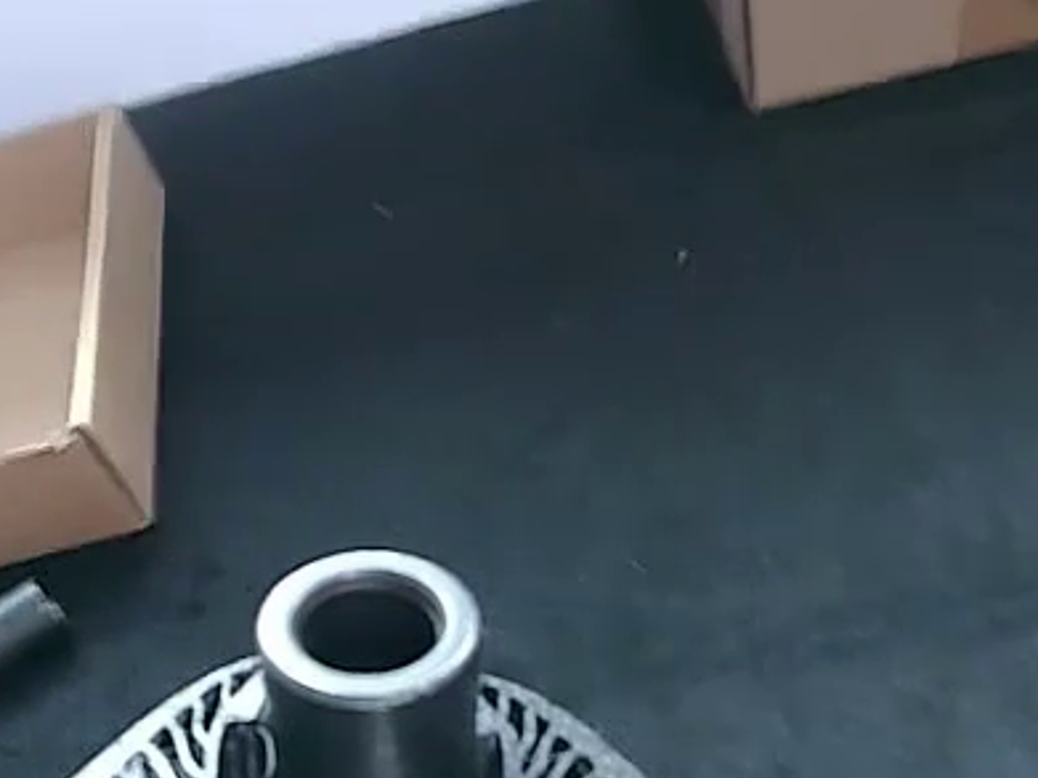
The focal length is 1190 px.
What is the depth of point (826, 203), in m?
0.337
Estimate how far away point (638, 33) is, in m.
0.416
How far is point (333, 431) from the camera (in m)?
0.327
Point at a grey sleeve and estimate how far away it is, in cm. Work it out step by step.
Pixel: (362, 747)
Endpoints: (274, 756), (481, 752)
Span in pixels = sqrt((481 - 274)**2 + (756 - 752)**2) = 207 px
Actual span ~ 1.9 cm
Distance = focal length * actual span / span in pixels = 1190 * 1.9 / 207 = 10.9 cm
